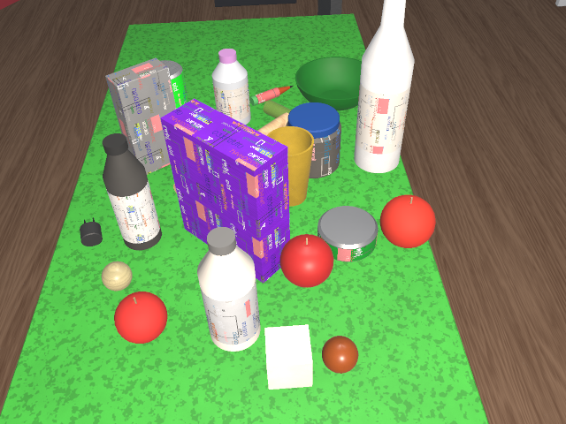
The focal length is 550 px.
> Camera distance of the ball at [117, 276], in m? Return JSON.
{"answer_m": 0.72}
> How far away does the spot at pixel [417, 118] sit from the point where this was shot, in m? Return JSON.
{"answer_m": 2.42}
> Depth-wise, which is further back, the spot at pixel [183, 10] or the bottle at [229, 291]? Return JSON.
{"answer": "spot at pixel [183, 10]"}
> As seen in the photo, which lies farther from the camera: the marker at [268, 94] or the spot at pixel [183, 0]? Return JSON.
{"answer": "spot at pixel [183, 0]"}
> Is the spot at pixel [261, 210] nearer to the point the photo was taken from than the spot at pixel [451, 100]? Return JSON.
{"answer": true}
> Need depth of the spot at pixel [168, 102] from the camera. (in m) Return JSON.
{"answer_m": 0.86}
